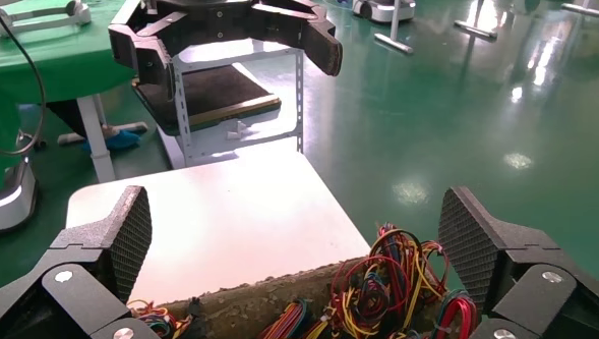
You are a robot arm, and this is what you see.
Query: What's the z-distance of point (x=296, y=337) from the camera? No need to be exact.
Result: 0.4 metres
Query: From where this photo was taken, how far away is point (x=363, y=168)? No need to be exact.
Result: 2.3 metres
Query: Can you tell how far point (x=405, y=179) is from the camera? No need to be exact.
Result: 2.3 metres
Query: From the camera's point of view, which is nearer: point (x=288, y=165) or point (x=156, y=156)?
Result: point (x=288, y=165)
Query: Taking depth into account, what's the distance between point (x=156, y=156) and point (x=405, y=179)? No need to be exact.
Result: 1.4 metres
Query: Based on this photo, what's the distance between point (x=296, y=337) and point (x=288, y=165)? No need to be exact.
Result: 0.7 metres
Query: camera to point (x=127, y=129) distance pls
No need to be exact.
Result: 2.6 metres
